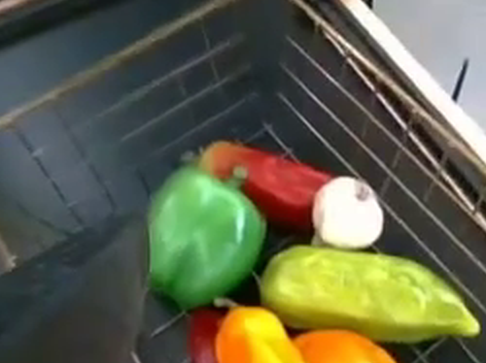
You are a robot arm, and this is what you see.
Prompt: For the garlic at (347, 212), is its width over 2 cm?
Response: yes

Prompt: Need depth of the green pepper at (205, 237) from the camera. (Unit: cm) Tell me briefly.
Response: Depth: 37.3 cm.

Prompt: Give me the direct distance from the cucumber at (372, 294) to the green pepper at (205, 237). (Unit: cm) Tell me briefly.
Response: Somewhere around 10.3 cm.

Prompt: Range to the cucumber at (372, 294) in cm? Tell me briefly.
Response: Somewhere near 36.7 cm.

